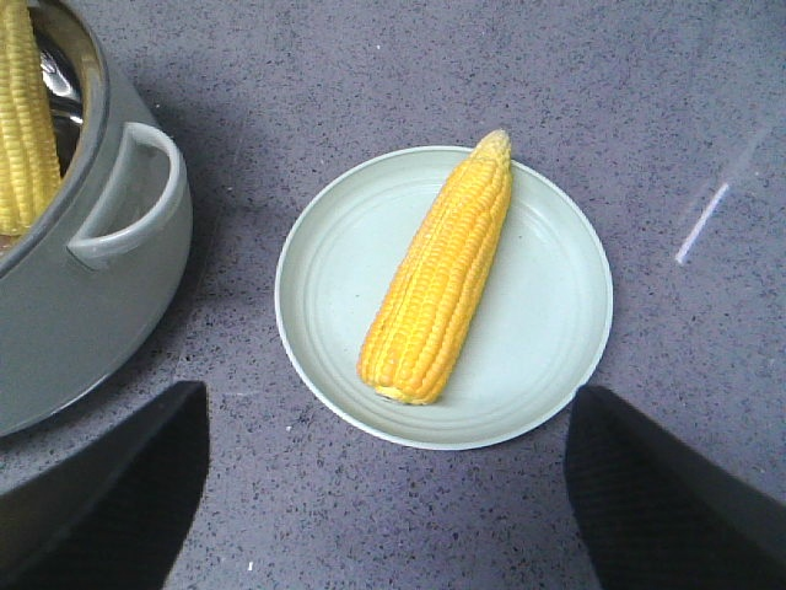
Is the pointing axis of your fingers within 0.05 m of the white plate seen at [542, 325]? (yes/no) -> No.
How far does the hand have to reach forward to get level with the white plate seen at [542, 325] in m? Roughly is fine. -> About 0.23 m.
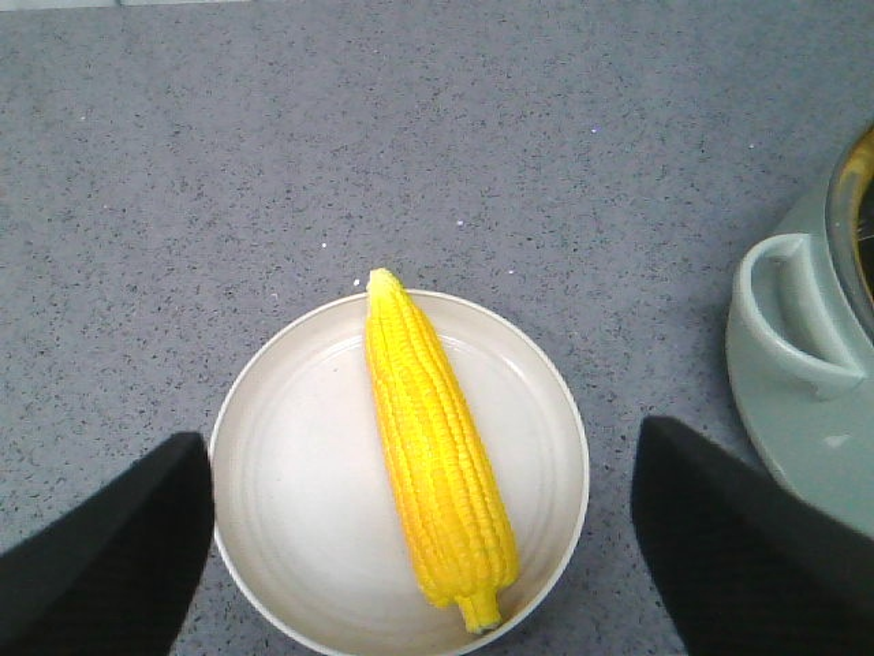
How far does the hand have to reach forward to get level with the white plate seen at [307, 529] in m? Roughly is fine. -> About 0.18 m.
